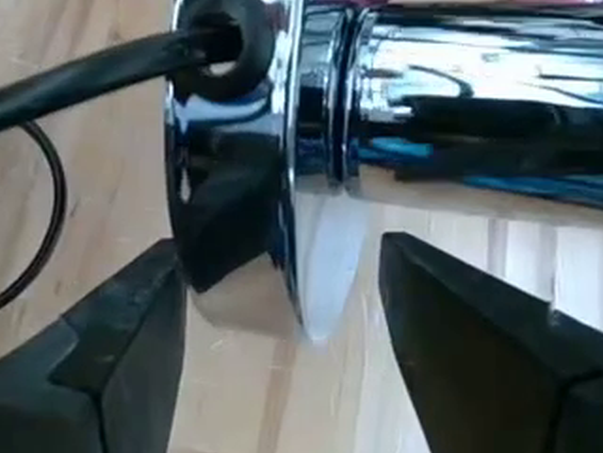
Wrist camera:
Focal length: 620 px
the round disc @ [255, 100] relative to the jaws, all three axes please
5 mm to the left, 34 mm up, 11 mm back

Would you say the chrome disc @ [283, 280] is less than 30 mm from the gripper's fingertips? Reply YES or NO.
YES

